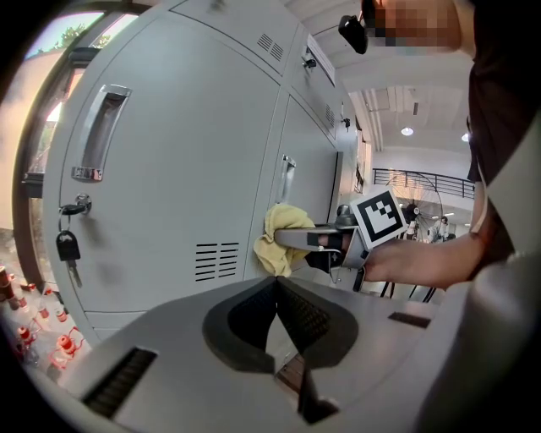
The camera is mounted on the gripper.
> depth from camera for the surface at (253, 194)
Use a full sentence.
Measured from the camera, the surface at (253, 194) is 20.5 cm away.
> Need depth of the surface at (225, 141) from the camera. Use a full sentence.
The image puts the surface at (225, 141) at a depth of 15.5 cm.
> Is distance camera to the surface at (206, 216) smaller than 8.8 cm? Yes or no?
no
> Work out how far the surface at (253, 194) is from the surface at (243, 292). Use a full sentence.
The direct distance between the surface at (253, 194) and the surface at (243, 292) works out to 15.4 cm.
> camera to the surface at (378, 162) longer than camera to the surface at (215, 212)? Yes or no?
yes
